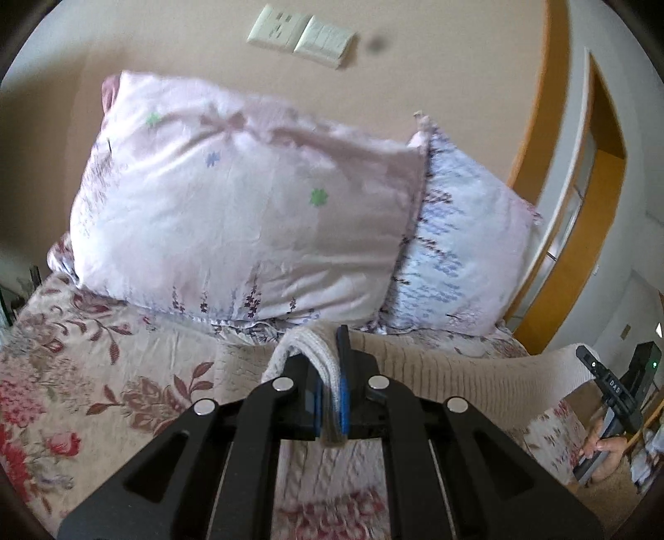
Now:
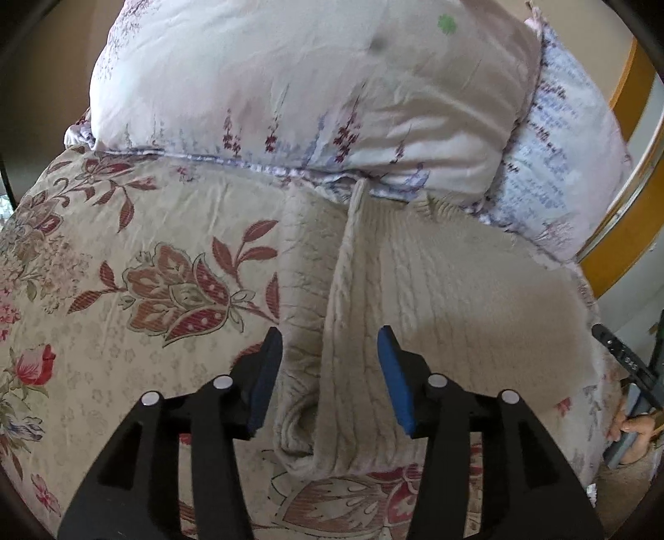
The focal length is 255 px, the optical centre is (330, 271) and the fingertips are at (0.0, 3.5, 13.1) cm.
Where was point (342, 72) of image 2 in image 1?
[242, 259]
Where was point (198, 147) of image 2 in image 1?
[156, 306]
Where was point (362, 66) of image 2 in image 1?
[255, 253]
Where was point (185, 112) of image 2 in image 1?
[146, 283]
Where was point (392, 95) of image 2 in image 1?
[280, 269]
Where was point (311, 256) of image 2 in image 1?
[231, 388]
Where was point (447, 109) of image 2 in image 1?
[325, 265]
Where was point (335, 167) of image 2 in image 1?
[249, 319]
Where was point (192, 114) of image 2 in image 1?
[151, 285]
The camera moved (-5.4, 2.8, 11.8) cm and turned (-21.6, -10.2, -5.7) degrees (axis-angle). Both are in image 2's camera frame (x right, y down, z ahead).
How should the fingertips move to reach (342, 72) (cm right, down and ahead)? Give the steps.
Match in image 1: (242, 259)
Lens distortion: too large to triangulate
Depth by eye ~ 15.5 cm
Right of the camera ~ 0.9 cm
Down from the camera ~ -15.6 cm
Offset = (right, down, depth) - fingertips = (0.9, -15.6, 15.5) - (0.0, 3.5, 13.1) = (0.9, -19.1, 2.4) cm
Is that point where the fingertips would close? no
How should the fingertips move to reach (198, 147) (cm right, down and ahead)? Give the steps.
Match in image 1: (156, 306)
Lens distortion: too large to triangulate
Depth by eye ~ 19.5 cm
Right of the camera ~ -12.4 cm
Down from the camera ~ -11.6 cm
Offset = (right, down, depth) - fingertips = (-12.4, -11.6, 19.5) - (0.0, 3.5, 13.1) = (-12.4, -15.1, 6.4) cm
Is that point where the fingertips would close? no
